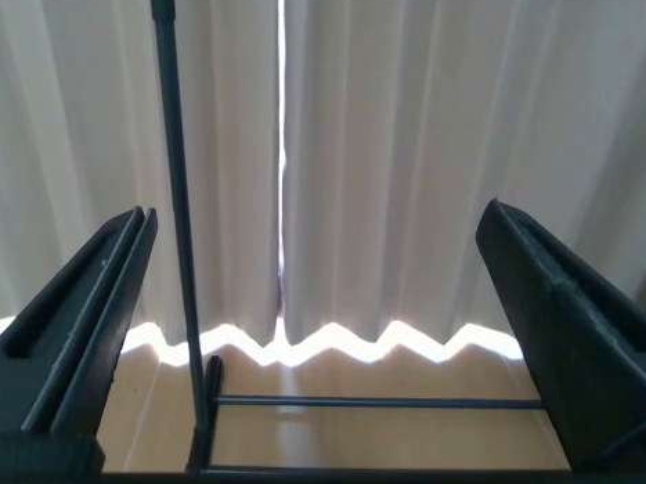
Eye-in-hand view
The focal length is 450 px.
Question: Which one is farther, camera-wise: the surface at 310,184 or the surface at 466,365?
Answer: the surface at 466,365

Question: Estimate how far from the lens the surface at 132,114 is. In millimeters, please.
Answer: 792 millimeters

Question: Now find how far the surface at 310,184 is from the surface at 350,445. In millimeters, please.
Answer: 511 millimeters

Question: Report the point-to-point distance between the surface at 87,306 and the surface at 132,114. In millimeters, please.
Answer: 765 millimeters

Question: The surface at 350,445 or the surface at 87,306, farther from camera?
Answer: the surface at 350,445

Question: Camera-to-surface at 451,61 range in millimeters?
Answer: 786 millimeters

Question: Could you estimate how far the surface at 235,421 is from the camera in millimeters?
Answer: 891 millimeters

